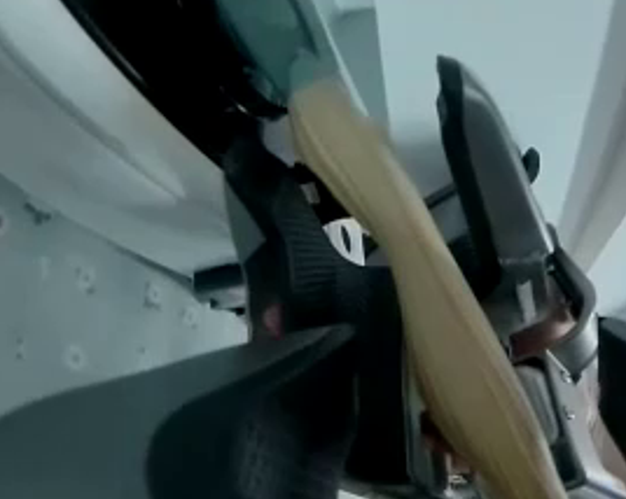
I want to know how far the spot at pixel 620,229 is from the camera. Use a full sentence.
Answer: The spot at pixel 620,229 has a depth from the camera of 88.5 cm.
Find the depth of the spot at pixel 531,19. Use a full sentence.
Answer: The distance from the camera to the spot at pixel 531,19 comes out to 41.6 cm.
How far does the camera sit from the spot at pixel 386,36? Use a full sentence.
Answer: The spot at pixel 386,36 has a depth from the camera of 48.5 cm.
What is the distance between the spot at pixel 386,36 and the spot at pixel 400,110, measured point to point? Use a full sentence.
Answer: Taking depth into account, the spot at pixel 386,36 and the spot at pixel 400,110 are 17.0 cm apart.
In this picture, how far from the camera is the spot at pixel 608,166? Use a full sentence.
Answer: Looking through the camera, the spot at pixel 608,166 is about 77.4 cm away.
How far does the spot at pixel 501,94 lie from the point of view of this shot? Use a full sentence.
Answer: The spot at pixel 501,94 appears at a camera distance of 57.3 cm.
From the camera, how far is the spot at pixel 241,339? Use a full sentence.
Answer: The depth at the spot at pixel 241,339 is 26.3 cm.
